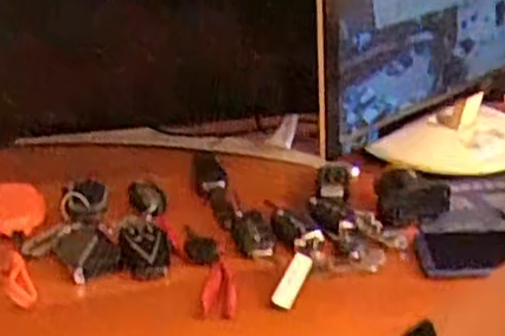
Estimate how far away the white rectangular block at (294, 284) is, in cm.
70.4
